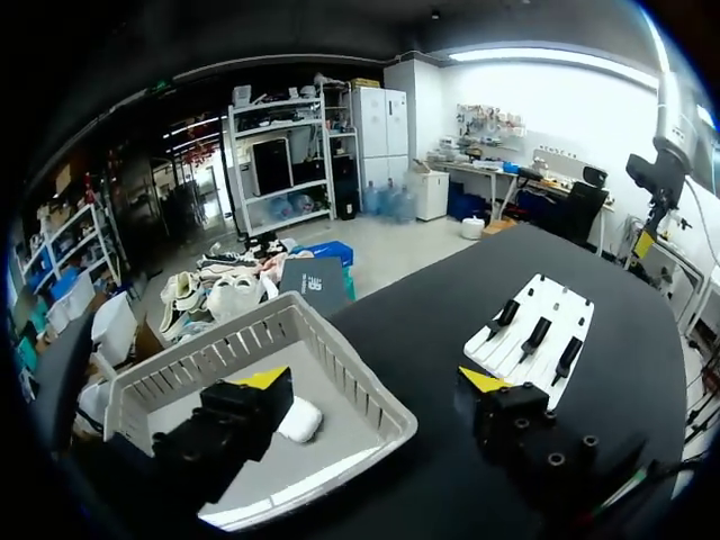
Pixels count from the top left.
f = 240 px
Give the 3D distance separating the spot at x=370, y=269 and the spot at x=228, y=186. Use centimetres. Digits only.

233

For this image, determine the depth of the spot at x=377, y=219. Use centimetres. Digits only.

310

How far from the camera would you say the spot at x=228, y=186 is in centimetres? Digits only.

256

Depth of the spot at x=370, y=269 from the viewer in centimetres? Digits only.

203

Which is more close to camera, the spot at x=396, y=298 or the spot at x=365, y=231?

spot at x=396, y=298

